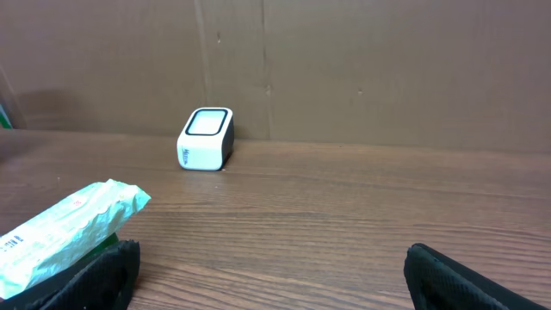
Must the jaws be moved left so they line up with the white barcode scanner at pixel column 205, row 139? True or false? true
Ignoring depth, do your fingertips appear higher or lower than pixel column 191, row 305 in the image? higher
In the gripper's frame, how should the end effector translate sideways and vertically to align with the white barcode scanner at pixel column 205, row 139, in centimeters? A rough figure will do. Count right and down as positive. -13, 12
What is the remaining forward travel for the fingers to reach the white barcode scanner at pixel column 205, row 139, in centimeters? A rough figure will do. 40
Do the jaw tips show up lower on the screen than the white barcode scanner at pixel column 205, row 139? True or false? true
